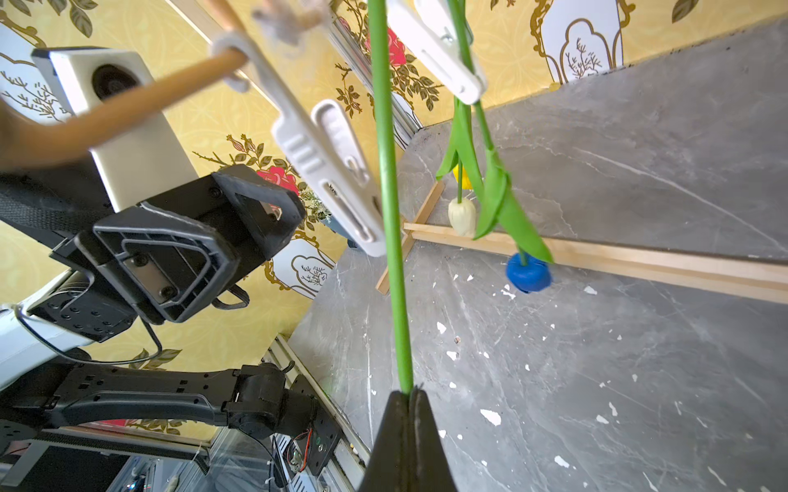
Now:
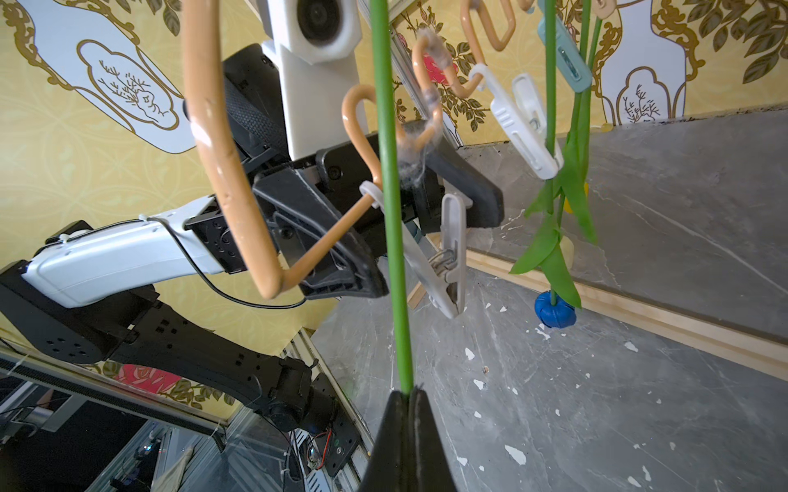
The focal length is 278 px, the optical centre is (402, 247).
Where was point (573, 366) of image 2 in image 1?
[539, 320]
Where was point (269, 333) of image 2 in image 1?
[244, 344]
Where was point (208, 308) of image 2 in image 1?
[172, 327]
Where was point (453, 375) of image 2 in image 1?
[427, 351]
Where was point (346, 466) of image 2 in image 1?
[330, 462]
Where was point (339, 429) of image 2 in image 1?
[319, 427]
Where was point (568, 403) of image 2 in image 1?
[536, 357]
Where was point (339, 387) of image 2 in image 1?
[318, 385]
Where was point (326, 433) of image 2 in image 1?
[306, 433]
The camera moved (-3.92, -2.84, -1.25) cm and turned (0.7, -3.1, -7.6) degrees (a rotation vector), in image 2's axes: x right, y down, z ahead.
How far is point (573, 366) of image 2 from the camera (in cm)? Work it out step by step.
In image 1: (539, 320)
Lens distortion: small
Without the rotation = (539, 320) rotated by (-0.7, 3.1, 7.6) degrees = (547, 345)
Disparity in x = 547 − 573 = -26 px
Pixels from centre = 547 − 402 = 145 px
Depth = (focal length × move right − pixels from centre × move ahead) / disparity = (278 × (-3.92) − 145 × (-1.25)) / (-26) = (-1089.76 − (-181.25)) / (-26) = -908.51 / (-26) = 34.9 cm
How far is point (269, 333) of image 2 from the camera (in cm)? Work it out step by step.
In image 1: (244, 344)
Lens distortion: small
Without the rotation = (244, 344) rotated by (-0.7, 3.1, 7.6) degrees = (252, 325)
Disparity in x = 252 − 269 = -17 px
Pixels from centre = 252 − 402 = -150 px
Depth = (focal length × move right − pixels from centre × move ahead) / disparity = (278 × (-3.92) − (-150) × (-1.25)) / (-17) = (-1089.76 − 187.5) / (-17) = -1277.26 / (-17) = 75.1 cm
